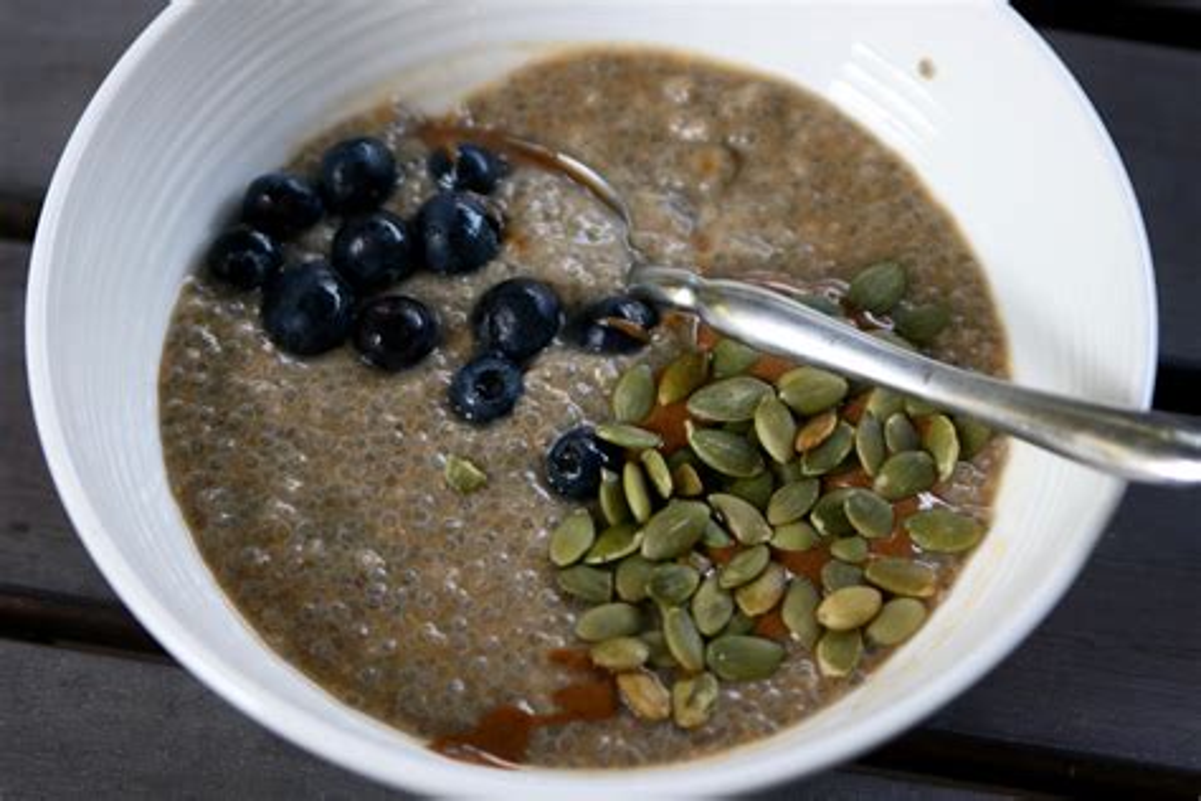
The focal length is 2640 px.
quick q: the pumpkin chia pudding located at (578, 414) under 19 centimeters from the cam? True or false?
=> false
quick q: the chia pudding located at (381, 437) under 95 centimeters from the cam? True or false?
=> true
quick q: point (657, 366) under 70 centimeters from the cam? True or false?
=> true
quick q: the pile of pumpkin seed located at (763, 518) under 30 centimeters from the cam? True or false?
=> false
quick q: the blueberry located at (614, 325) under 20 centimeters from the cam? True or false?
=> false
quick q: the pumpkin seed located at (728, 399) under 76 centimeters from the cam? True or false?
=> true
